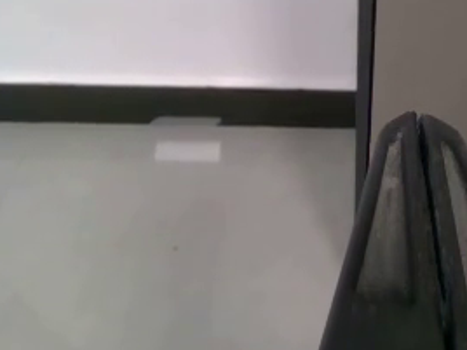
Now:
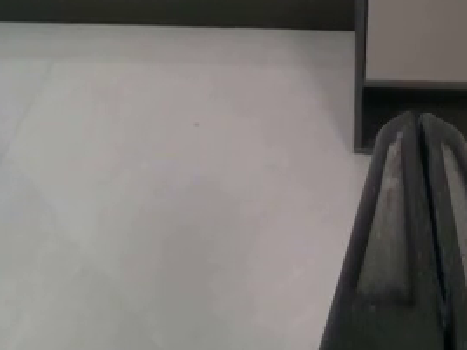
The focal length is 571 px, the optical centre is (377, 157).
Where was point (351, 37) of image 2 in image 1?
[351, 134]
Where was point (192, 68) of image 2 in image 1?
[173, 178]
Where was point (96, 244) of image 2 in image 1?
out of view
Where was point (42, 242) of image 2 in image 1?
out of view
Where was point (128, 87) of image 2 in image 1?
[100, 203]
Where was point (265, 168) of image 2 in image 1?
[254, 305]
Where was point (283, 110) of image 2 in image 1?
[274, 229]
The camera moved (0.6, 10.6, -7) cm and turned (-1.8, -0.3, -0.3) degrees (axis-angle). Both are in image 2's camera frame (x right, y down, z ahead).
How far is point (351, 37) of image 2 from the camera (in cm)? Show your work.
Match in image 1: (351, 134)
Lens distortion: small
Without the rotation = (351, 134) rotated by (1.8, 0.3, 0.3) degrees = (354, 116)
Shift in y = 116 - 37 = 79 px
Pixels from centre = 116 - 157 = -41 px
Depth = (focal length × move down - pixels from centre × move ahead) / shift = (571 × 10.6 - (-41) × (-7)) / 79 = (6052.6 - 287) / 79 = 5765.6 / 79 = 73.0 cm
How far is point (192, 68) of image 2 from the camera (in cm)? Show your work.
Match in image 1: (173, 178)
Lens distortion: small
Without the rotation = (173, 178) rotated by (1.8, 0.3, 0.3) degrees = (176, 159)
Shift in y = 159 - 68 = 91 px
Pixels from centre = 159 - 157 = 2 px
Depth = (focal length × move down - pixels from centre × move ahead) / shift = (571 × 10.6 - 2 × (-7)) / 91 = (6052.6 - (-14)) / 91 = 6066.6 / 91 = 66.7 cm
